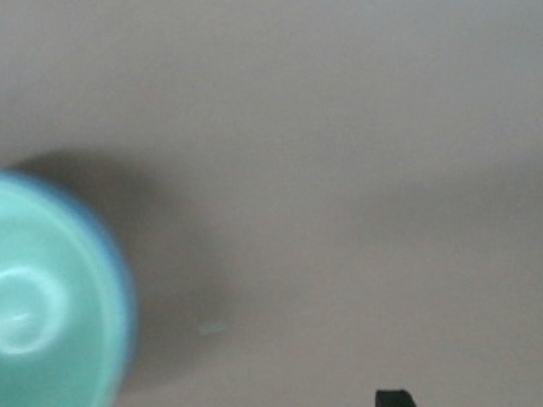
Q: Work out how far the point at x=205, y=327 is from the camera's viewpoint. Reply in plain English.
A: Measured from the camera, the point at x=205, y=327 is 13.2 inches away.
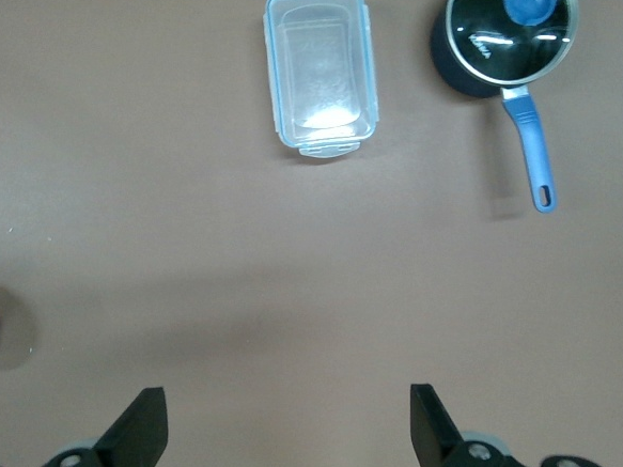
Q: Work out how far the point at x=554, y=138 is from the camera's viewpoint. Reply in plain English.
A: Measured from the camera, the point at x=554, y=138 is 24.9 inches away.
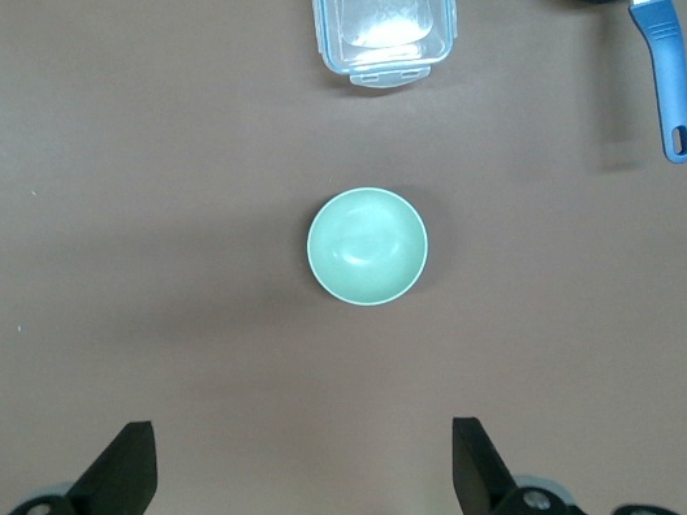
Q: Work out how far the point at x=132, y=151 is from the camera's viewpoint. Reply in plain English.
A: Measured from the camera, the point at x=132, y=151 is 23.3 inches away.
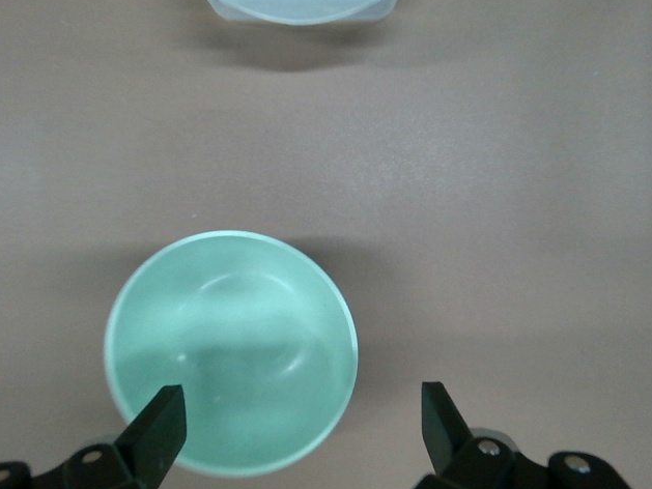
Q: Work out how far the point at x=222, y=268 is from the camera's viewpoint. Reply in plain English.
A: Measured from the camera, the point at x=222, y=268 is 9.7 inches away.
